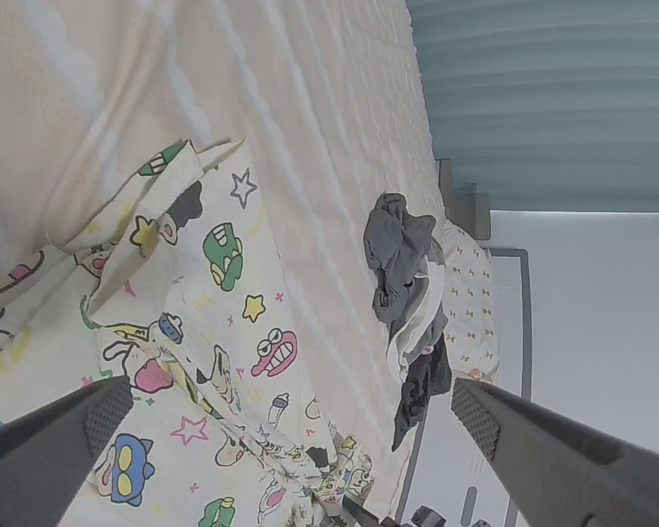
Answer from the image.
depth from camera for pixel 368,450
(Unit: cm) 68.1 cm.
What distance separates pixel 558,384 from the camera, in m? Looks like 1.353 m.
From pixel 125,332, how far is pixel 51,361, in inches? Approximately 1.4 in.
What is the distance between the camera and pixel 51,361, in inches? 4.4 in or so.
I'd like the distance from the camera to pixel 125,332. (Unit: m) Roughly 0.138 m.
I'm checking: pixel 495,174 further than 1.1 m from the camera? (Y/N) Y
